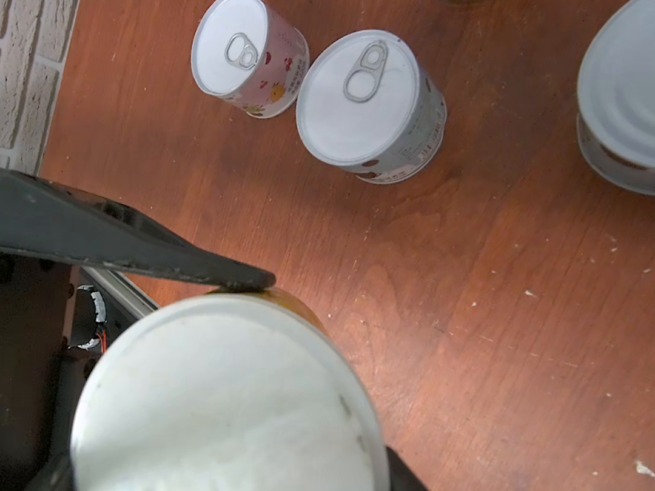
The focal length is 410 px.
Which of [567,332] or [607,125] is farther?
[567,332]

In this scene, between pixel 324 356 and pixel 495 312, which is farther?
pixel 495 312

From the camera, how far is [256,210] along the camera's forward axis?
35.7 cm

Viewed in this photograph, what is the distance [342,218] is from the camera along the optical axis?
321 mm

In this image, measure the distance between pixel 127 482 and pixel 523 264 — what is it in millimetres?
248

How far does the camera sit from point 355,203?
317 mm

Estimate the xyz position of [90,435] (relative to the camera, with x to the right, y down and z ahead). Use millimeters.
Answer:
(-49, 38, 77)

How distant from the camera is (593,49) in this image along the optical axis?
0.680 ft

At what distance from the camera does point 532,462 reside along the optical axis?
0.267m

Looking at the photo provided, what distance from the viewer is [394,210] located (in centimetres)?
30.5

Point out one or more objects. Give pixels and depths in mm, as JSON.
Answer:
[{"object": "short yellow can", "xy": [231, 449], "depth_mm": 78}]

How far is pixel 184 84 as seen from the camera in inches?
15.89

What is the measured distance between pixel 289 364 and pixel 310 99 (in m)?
0.216

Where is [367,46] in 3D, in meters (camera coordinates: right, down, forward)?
(0.020, -0.110, 0.253)

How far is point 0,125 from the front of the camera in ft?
1.735

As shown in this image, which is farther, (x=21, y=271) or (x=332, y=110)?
(x=332, y=110)

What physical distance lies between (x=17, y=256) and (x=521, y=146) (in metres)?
0.269

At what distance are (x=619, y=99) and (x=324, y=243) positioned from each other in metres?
0.180
